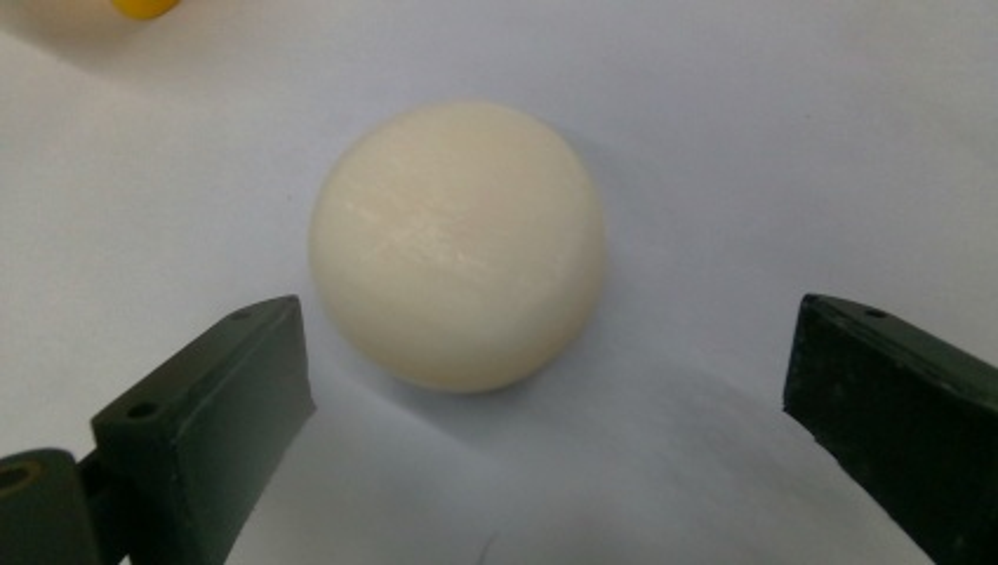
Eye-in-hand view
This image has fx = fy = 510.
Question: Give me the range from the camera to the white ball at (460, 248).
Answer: 10.7cm.

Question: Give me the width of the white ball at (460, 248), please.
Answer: 6.4cm.

